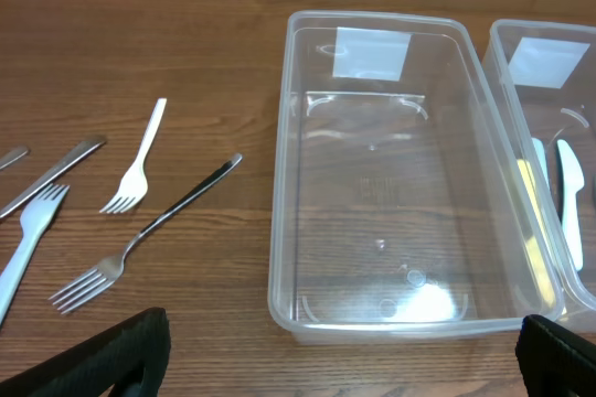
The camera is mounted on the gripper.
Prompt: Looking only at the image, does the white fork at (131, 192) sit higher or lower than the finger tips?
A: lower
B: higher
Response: B

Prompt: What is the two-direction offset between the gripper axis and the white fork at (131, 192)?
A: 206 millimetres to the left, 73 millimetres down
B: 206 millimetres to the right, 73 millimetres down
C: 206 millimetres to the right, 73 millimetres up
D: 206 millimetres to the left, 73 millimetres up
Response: A

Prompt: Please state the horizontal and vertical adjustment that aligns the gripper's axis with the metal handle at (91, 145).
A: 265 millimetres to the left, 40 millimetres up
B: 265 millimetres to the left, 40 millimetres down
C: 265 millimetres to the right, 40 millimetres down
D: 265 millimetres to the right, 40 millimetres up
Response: B

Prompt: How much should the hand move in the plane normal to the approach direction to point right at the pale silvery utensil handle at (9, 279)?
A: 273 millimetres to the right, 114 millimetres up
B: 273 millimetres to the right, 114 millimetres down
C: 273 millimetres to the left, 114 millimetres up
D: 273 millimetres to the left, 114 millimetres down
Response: D

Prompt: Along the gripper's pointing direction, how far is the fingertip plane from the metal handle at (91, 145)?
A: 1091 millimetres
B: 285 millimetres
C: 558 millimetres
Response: B

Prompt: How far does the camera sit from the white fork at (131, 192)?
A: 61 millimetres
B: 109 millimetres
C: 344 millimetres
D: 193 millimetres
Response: C

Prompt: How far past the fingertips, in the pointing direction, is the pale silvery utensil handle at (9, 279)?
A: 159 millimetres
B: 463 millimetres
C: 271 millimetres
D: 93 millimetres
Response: A

